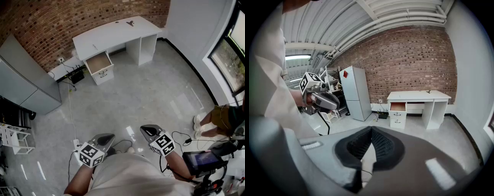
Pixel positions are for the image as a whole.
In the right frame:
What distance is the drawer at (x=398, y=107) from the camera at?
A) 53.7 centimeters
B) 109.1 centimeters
B
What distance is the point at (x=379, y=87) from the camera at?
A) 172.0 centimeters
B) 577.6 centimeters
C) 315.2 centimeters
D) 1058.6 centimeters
A
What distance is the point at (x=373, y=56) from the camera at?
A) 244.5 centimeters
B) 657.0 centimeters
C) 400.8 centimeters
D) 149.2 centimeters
D
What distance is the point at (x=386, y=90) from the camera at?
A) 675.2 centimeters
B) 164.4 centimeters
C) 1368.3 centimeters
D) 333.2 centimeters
B
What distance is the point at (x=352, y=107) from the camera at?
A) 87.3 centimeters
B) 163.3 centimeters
B
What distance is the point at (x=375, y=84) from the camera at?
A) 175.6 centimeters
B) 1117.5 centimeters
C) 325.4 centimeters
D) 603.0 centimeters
A
